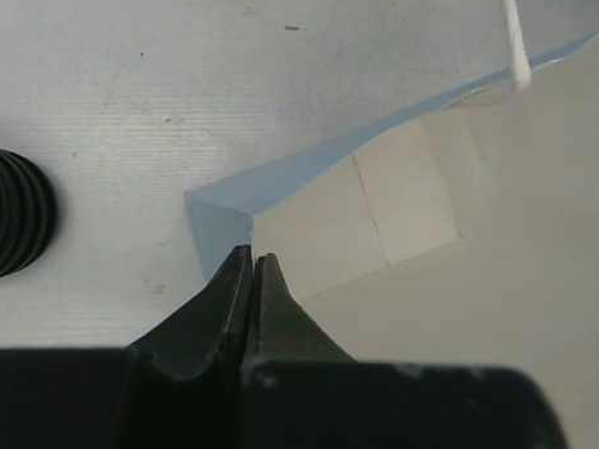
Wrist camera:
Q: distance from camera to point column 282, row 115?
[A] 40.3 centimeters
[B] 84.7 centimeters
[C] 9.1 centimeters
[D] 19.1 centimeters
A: A
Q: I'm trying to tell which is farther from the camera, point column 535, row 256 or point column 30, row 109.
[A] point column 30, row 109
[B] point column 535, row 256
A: A
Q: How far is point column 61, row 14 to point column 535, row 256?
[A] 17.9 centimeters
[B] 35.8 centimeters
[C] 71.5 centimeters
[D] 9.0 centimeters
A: B
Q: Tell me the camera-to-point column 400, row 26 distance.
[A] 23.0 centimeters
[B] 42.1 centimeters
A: B
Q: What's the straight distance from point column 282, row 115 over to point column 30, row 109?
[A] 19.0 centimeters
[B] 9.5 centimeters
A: A
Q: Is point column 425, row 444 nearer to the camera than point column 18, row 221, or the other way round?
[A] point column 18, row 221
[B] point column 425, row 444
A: B
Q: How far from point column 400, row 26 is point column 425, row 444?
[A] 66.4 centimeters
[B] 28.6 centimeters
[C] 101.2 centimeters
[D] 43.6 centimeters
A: D
